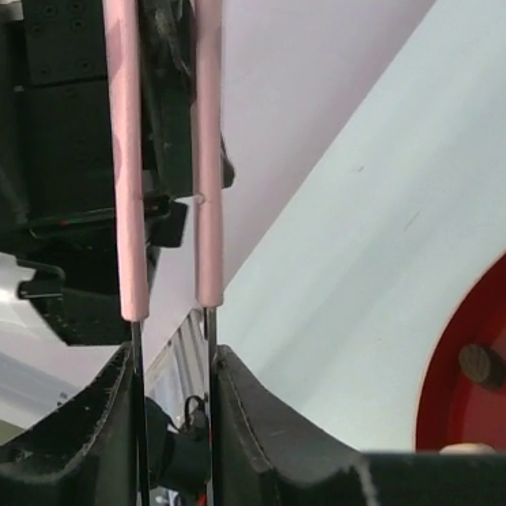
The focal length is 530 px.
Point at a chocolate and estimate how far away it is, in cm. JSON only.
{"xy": [483, 367], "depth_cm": 36.2}
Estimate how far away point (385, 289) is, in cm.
50.8
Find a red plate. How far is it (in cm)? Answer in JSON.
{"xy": [498, 314], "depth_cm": 38.3}
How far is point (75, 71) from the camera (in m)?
0.188
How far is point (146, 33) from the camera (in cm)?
10.6
